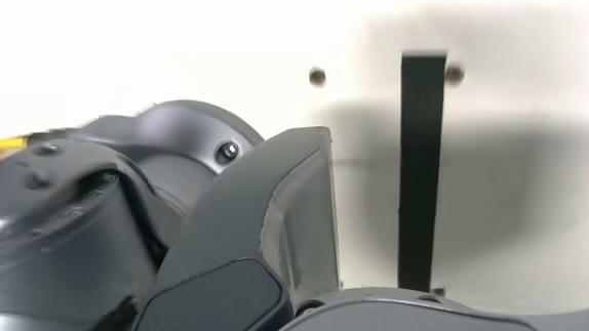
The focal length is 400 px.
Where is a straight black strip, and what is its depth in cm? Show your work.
Location: (421, 167)
Edges: (400, 171), (438, 172)
Size in pixels = sqrt((438 - 400)^2 + (172 - 171)^2) = 38 px
Actual size ≈ 1.9 cm
Distance from the camera = focal length * actual size / size in pixels = 400 * 1.9 / 38 = 20.0 cm
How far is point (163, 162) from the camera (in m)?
0.20
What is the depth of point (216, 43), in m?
0.20
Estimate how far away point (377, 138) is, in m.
0.21
